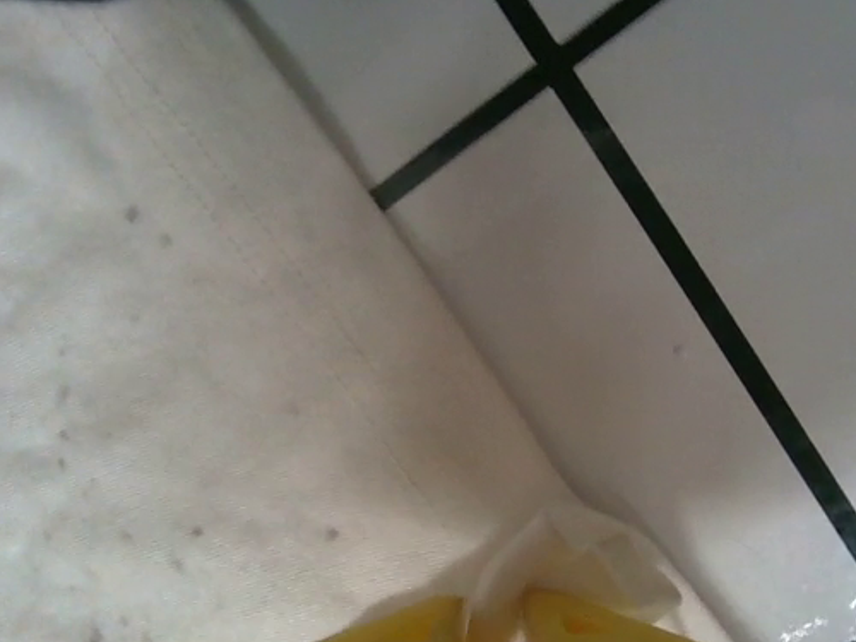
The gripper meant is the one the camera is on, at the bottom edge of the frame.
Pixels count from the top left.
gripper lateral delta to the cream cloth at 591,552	1.5 cm right.
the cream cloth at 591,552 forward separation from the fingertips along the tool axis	1.4 cm.
